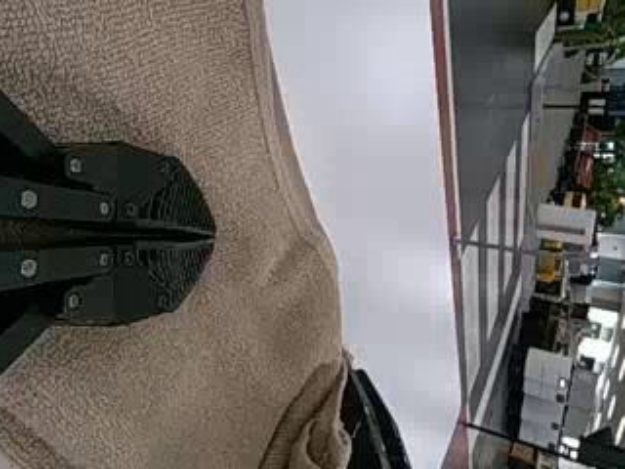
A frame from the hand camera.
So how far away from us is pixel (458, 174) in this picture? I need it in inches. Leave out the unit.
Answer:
122.4
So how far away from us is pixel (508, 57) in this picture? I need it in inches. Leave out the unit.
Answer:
155.6
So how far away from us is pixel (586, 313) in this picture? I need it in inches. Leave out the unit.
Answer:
317.9
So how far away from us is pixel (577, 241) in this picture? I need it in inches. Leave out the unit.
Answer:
266.3
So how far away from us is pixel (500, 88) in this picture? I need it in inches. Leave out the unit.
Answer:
150.8
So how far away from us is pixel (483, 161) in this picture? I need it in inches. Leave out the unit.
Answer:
143.8
